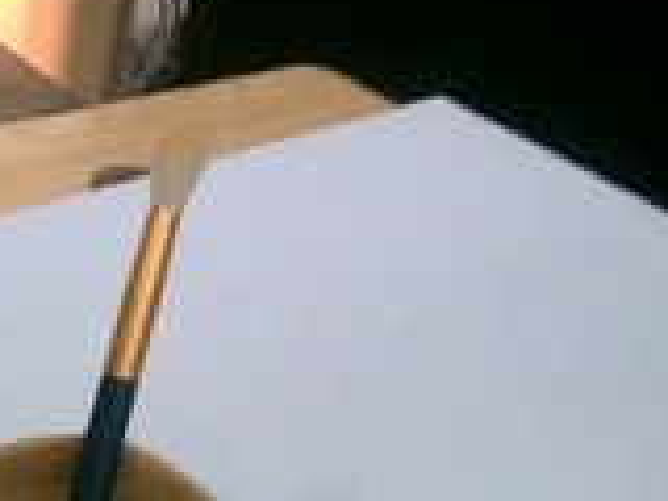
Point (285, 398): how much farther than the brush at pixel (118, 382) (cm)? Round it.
Roughly 15 cm farther from the camera.

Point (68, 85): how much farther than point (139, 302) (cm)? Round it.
Roughly 181 cm farther from the camera.

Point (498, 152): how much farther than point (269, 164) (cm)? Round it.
Roughly 9 cm farther from the camera.

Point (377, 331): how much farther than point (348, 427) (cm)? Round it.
Roughly 5 cm farther from the camera.

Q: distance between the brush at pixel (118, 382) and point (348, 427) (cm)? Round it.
16 cm or so.

